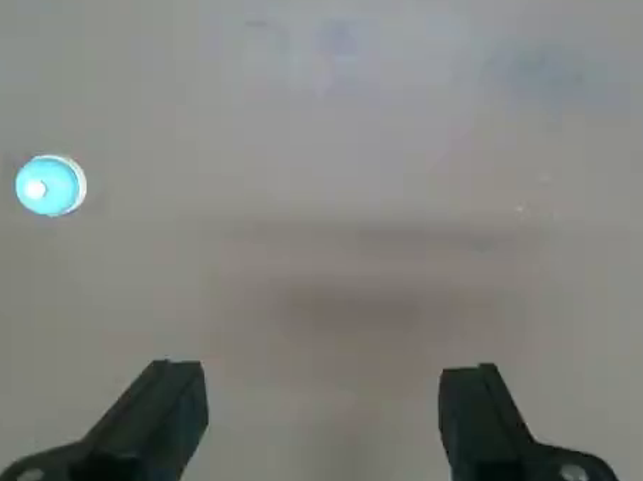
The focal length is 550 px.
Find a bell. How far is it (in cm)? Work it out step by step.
Pixel: (50, 186)
Edge pixels: (50, 155), (50, 216)
Size in pixels = 216 - 155 = 61 px
Actual size ~ 6.2 cm
Depth = focal length * actual size / size in pixels = 550 * 6.2 / 61 = 55.9 cm
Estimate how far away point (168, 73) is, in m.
0.559
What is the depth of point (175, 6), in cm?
54.9
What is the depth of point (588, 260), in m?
0.591
